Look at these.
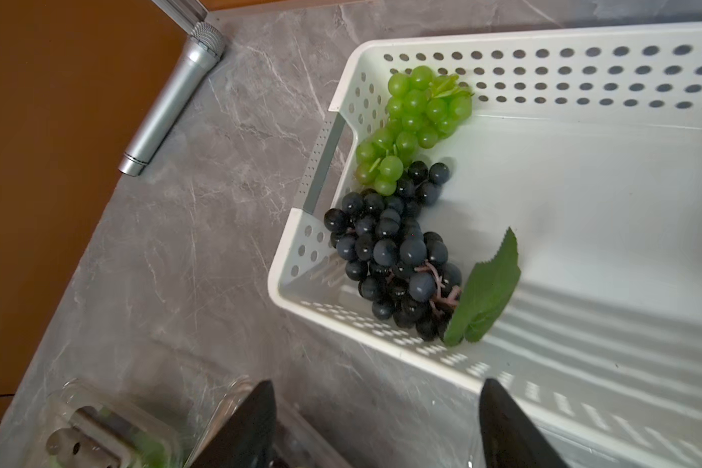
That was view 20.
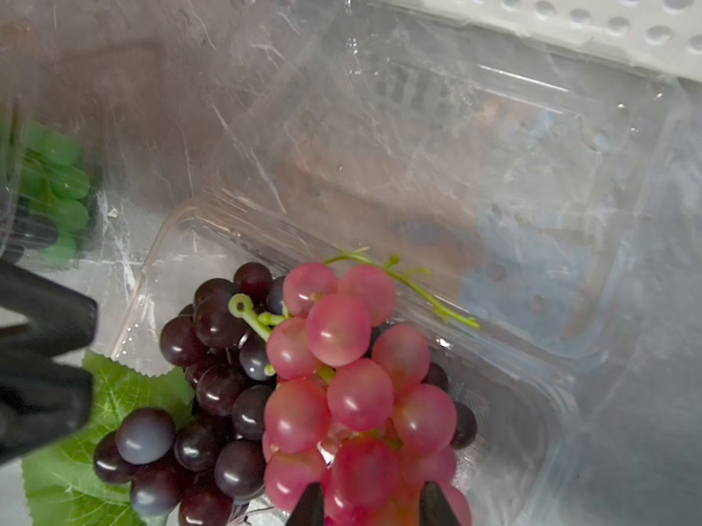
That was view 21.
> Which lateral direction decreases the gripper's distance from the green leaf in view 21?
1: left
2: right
1
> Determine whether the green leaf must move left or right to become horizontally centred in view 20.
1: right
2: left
2
